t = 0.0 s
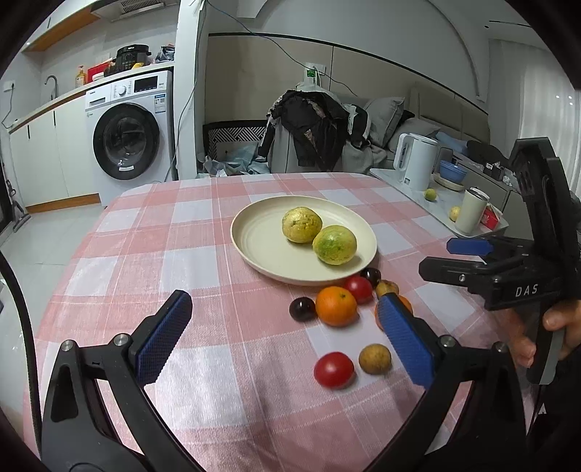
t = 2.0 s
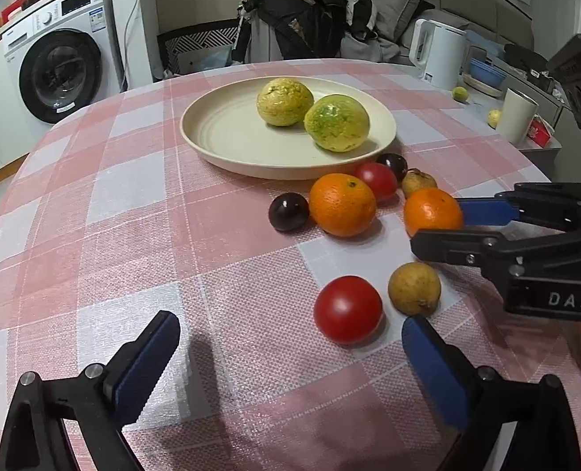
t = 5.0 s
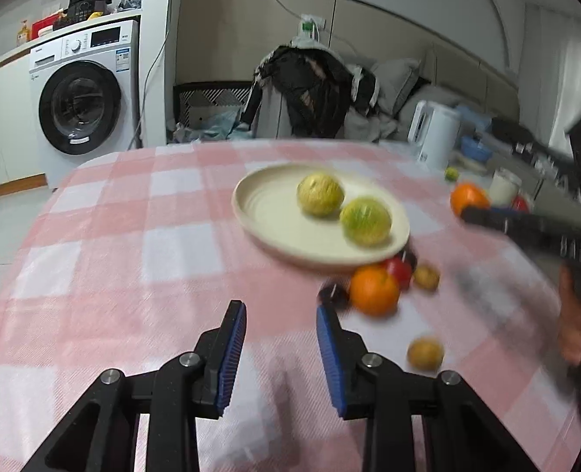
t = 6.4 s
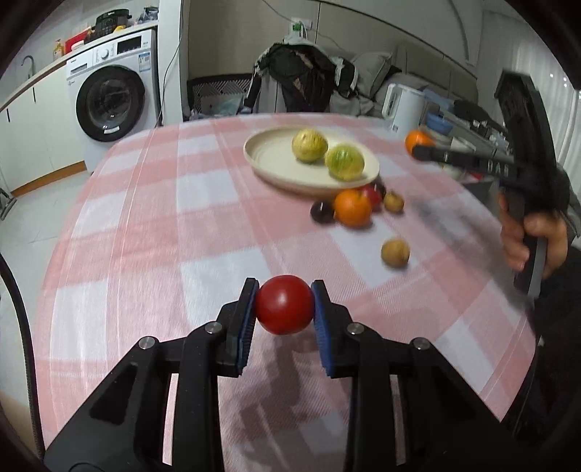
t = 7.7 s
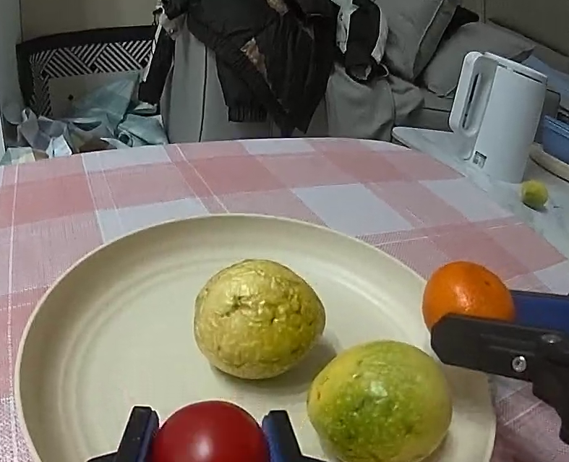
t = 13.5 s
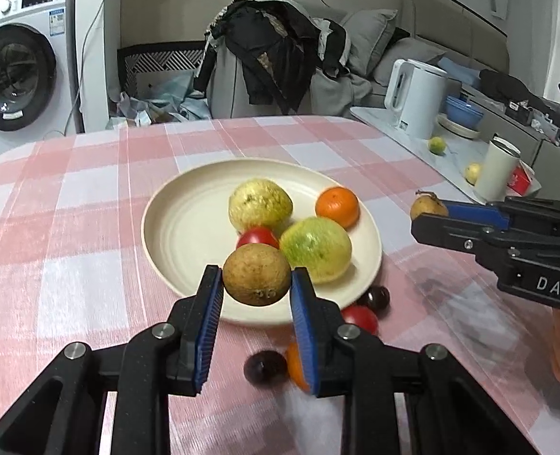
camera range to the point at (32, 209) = 9.4 inches
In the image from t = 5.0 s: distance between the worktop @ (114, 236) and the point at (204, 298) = 5.4 inches
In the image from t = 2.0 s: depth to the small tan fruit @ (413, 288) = 4.8 inches
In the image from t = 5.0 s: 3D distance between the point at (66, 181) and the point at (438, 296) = 22.0 inches
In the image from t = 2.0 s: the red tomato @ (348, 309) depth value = 4.5 inches
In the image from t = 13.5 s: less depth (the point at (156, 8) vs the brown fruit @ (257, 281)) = the brown fruit @ (257, 281)
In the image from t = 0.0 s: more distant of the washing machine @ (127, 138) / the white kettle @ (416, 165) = the washing machine
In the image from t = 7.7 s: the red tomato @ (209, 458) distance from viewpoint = 3.6 inches
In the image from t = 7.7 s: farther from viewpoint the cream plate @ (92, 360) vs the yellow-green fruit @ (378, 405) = the cream plate
